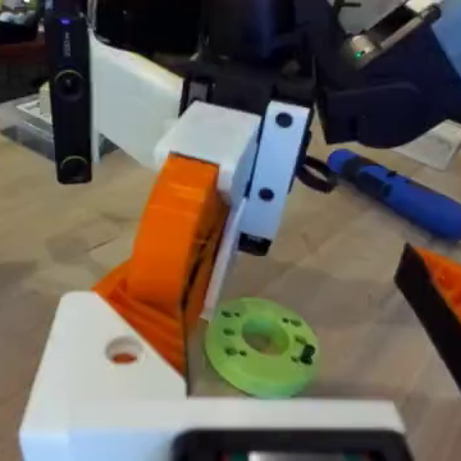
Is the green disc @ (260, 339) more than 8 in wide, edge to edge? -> no
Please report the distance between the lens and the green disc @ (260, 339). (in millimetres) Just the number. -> 366
